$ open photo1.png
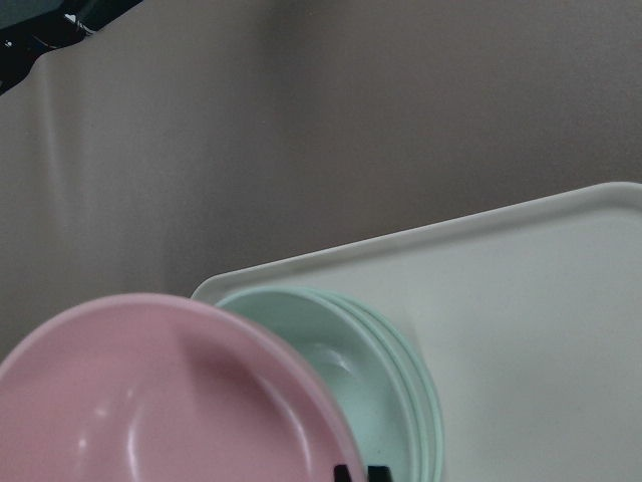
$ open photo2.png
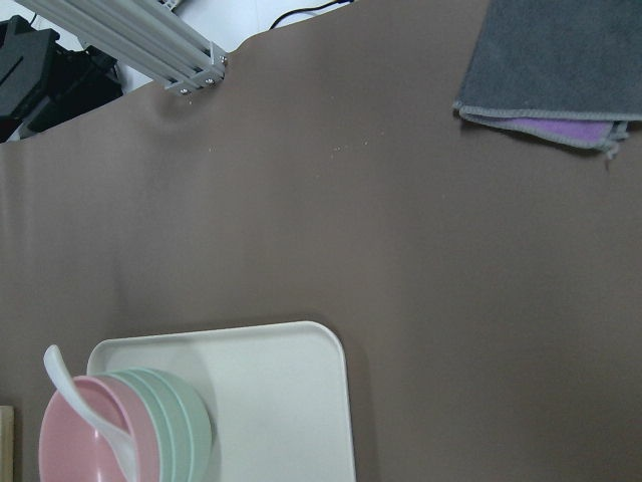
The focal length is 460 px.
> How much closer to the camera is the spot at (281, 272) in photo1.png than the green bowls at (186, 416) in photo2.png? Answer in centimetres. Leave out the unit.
7.5
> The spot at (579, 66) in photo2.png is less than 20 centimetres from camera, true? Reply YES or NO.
NO
